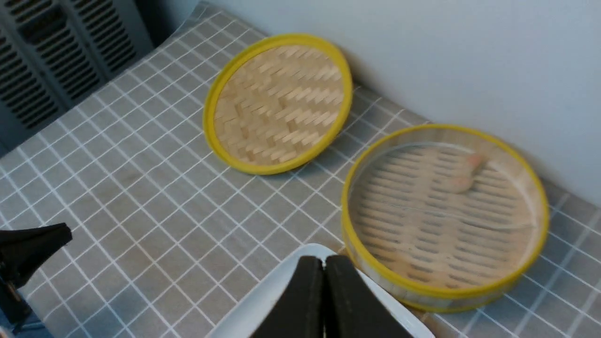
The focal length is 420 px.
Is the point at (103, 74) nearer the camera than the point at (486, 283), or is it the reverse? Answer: the point at (486, 283)
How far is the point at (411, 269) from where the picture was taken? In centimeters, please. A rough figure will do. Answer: 51 centimeters
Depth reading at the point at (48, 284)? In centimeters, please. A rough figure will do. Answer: 57 centimeters
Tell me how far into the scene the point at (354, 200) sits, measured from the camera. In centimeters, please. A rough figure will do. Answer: 55 centimeters
